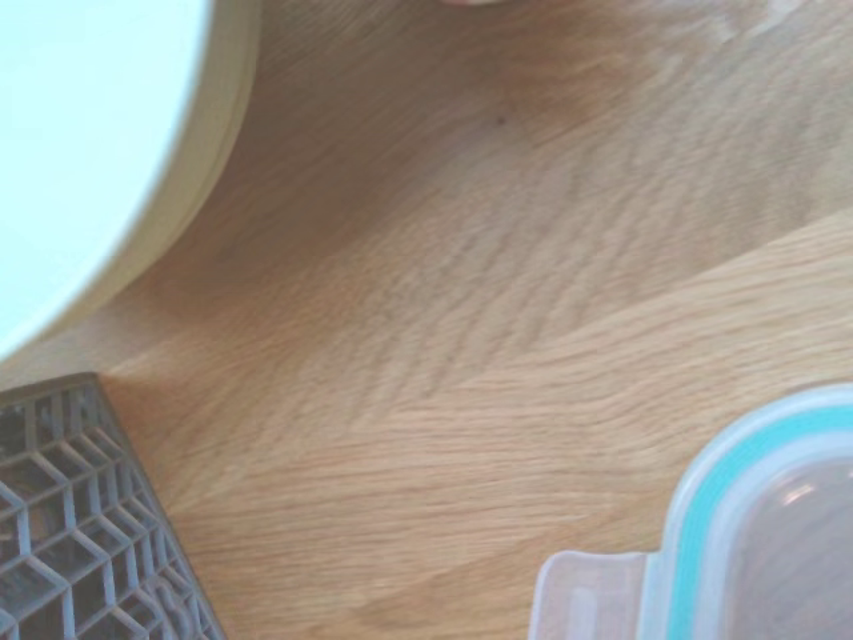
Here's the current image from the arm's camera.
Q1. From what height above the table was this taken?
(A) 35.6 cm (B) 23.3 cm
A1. B

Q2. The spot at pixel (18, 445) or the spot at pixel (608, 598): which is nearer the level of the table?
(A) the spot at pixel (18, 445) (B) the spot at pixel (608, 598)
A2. B

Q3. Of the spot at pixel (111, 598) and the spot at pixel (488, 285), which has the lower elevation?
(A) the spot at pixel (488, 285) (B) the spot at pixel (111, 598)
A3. A

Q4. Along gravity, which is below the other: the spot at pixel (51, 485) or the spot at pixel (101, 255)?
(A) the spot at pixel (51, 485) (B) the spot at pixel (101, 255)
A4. A

